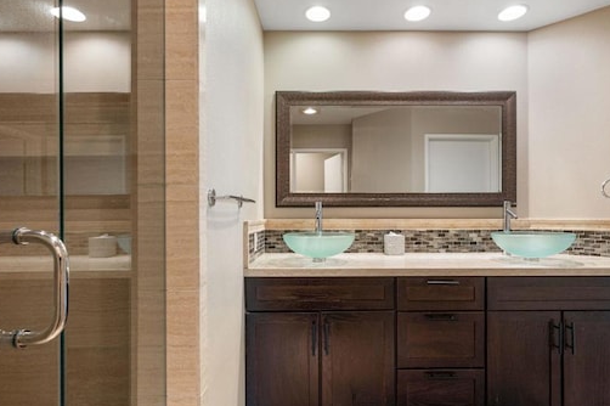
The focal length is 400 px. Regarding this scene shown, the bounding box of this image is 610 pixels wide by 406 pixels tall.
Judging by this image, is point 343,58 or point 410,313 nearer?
point 410,313

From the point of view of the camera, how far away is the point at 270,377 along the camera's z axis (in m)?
1.93

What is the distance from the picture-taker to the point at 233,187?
1663mm

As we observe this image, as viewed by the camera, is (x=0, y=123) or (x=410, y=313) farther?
(x=410, y=313)

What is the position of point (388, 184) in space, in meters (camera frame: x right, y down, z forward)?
(0.54, -0.12, 2.62)

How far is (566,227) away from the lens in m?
2.50

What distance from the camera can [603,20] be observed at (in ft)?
7.97

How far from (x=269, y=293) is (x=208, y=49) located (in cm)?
116

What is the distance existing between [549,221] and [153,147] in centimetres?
248

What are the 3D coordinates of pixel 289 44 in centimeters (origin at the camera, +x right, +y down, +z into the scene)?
(-10, -103, 268)

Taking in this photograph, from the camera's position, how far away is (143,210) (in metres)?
1.07

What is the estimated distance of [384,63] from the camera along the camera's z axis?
2.68 m

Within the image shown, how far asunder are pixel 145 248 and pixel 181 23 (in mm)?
599

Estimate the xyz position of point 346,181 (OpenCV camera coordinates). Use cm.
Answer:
(27, -13, 261)

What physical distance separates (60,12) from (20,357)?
77 centimetres

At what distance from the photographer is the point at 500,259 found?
2.26 m

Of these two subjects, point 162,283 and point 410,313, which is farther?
point 410,313

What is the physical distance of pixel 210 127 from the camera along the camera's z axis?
4.17 ft

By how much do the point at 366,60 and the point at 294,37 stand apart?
490 millimetres

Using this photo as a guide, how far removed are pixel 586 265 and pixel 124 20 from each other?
227 cm

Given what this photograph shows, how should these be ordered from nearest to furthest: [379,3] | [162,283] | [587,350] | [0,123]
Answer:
[0,123], [162,283], [587,350], [379,3]

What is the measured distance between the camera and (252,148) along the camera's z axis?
2.19 metres

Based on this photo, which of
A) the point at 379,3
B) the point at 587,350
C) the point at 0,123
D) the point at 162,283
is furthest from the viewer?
the point at 379,3
